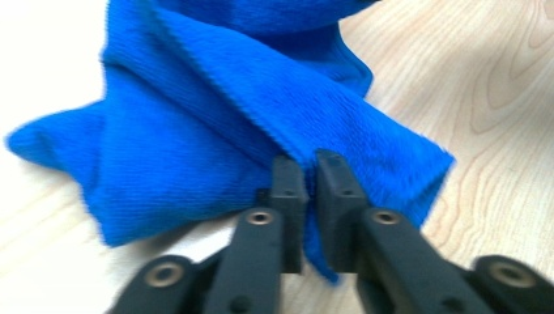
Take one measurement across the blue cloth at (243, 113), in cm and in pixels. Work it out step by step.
Physical span ≈ 14.3 cm
Opposite edges: (16, 129), (368, 105)
Apparent span = √((368 − 16)² + (129 − 105)²) = 353 px
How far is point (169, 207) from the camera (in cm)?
8.9
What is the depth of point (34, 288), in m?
0.104
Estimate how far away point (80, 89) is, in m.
0.158
